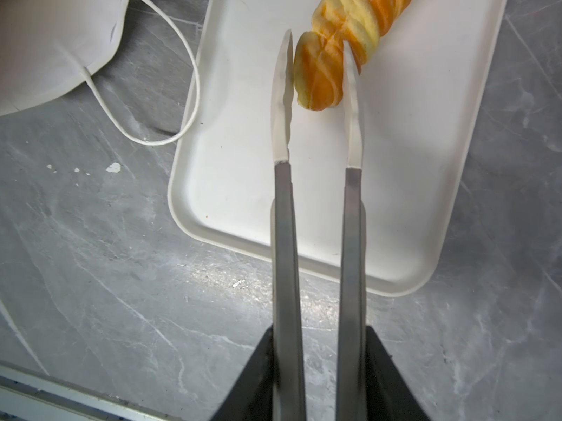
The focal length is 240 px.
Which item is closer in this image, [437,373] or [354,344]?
[354,344]

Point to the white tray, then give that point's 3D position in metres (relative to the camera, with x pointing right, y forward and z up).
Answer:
[220,182], at (-0.049, 0.212, 0.022)

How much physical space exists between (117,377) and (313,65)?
297 mm

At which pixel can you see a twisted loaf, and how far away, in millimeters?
[334, 62], 143 millimeters

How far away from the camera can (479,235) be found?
0.167m

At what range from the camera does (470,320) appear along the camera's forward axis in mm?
171

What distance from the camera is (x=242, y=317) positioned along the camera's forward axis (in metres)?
0.215

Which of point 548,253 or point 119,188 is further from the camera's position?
point 119,188

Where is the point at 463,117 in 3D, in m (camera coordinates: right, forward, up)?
(0.141, 0.162, 0.068)

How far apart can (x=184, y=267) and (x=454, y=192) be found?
0.230m

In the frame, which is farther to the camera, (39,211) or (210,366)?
(39,211)

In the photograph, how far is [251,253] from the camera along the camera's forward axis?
0.648 feet

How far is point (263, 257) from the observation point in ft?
0.640

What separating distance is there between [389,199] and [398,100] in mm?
75

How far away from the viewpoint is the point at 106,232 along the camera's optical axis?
0.242 m

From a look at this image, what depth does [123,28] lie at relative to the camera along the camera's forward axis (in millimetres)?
230

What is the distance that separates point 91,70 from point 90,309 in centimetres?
20.2

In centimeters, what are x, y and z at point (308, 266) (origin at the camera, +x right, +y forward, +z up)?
(2.4, 19.3, -4.2)

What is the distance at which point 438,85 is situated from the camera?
0.167m
